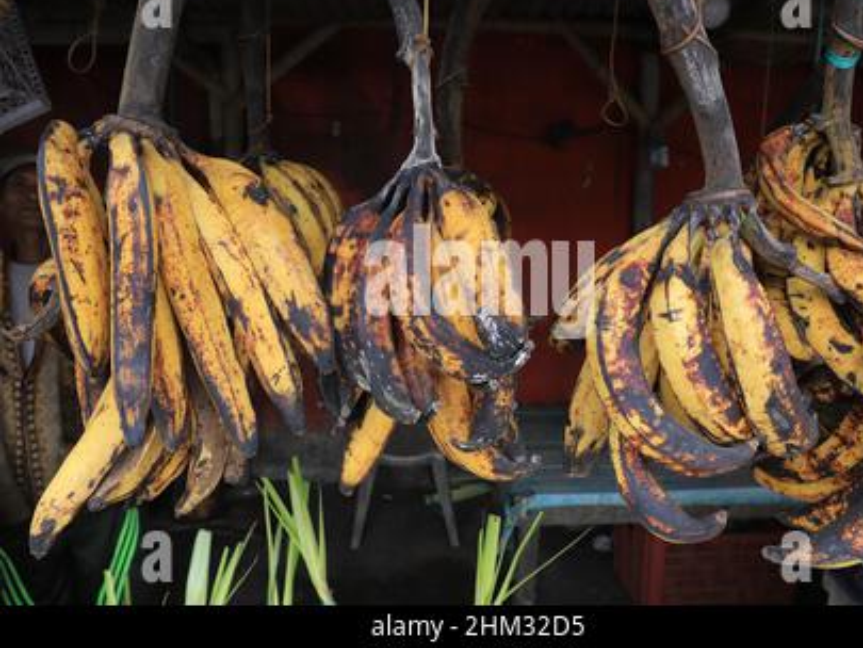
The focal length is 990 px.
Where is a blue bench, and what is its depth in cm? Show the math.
Pixel: (606, 493)
Edge pixels: (497, 491), (793, 501)
Span in the image = √((793 - 497)² + (501 - 491)²) = 296 px
Actual span ≈ 53.1 cm
Depth = focal length × actual span / span in the image = 990 × 53.1 / 296 = 177.6 cm
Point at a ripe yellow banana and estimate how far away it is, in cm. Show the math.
Pixel: (131, 284)
Edge pixels: (124, 133), (135, 444)
Span in the image = √((135 - 124)² + (444 - 133)²) = 311 px
Actual span ≈ 29.8 cm
Depth = focal length × actual span / span in the image = 990 × 29.8 / 311 = 94.9 cm
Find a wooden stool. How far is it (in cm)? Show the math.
Pixel: (408, 463)
Edge pixels: (356, 504), (448, 482)
Span in the image = √((448 - 356)² + (504 - 482)²) = 95 px
Actual span ≈ 21.2 cm
Depth = focal length × actual span / span in the image = 990 × 21.2 / 95 = 220.9 cm
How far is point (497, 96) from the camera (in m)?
2.291
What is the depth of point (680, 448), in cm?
98.6
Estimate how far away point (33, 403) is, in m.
1.701
